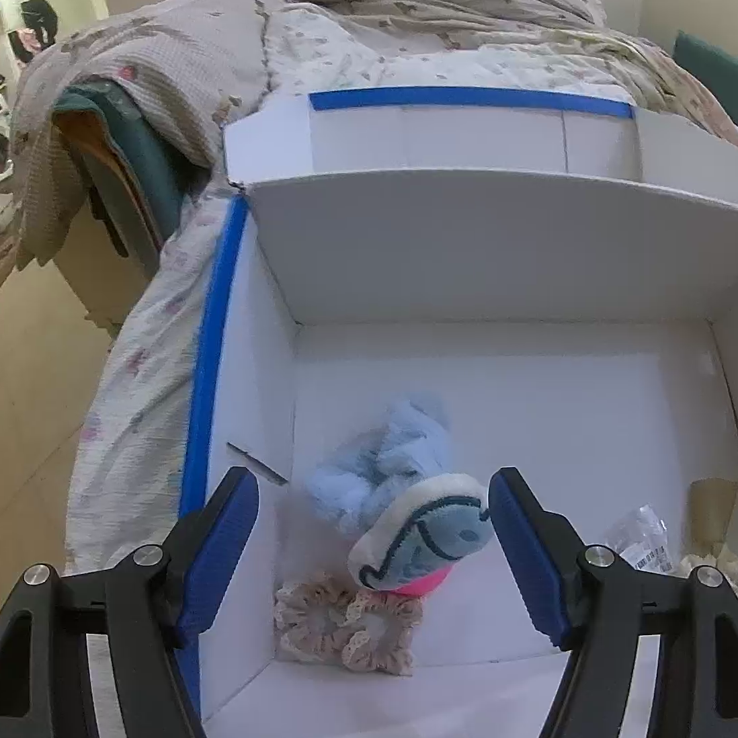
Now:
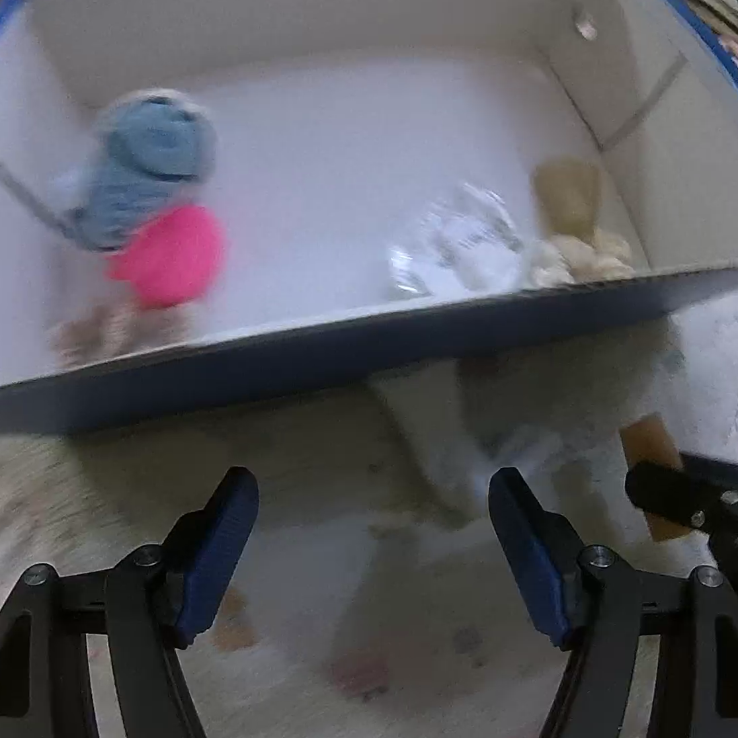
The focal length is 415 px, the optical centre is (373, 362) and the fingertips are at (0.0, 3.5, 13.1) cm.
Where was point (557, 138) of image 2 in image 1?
[712, 448]
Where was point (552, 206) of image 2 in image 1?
[697, 522]
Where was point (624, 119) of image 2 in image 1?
out of view
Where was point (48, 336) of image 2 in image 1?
[276, 593]
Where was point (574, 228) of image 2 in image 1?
[709, 545]
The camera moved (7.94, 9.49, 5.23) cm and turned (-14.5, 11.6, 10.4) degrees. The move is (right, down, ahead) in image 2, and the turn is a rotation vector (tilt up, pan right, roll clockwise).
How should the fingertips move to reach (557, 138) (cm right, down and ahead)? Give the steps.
In image 1: (712, 448)
Lens distortion: too large to triangulate
Depth by eye ≈ 21.2 cm
Right of the camera ≈ 11.5 cm
Down from the camera ≈ -14.0 cm
Offset = (right, down, depth) − fingertips = (11.5, -14.0, 21.2) − (0.0, 3.5, 13.1) = (11.5, -17.5, 8.1) cm
Between the fingers? no
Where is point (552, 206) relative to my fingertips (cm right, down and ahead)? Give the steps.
In image 1: (697, 522)
Lens distortion: too large to triangulate
Depth by eye ≈ 19.5 cm
Right of the camera ≈ 9.6 cm
Down from the camera ≈ -8.3 cm
Offset = (right, down, depth) − fingertips = (9.6, -8.3, 19.5) − (0.0, 3.5, 13.1) = (9.6, -11.8, 6.4) cm
Between the fingers? no
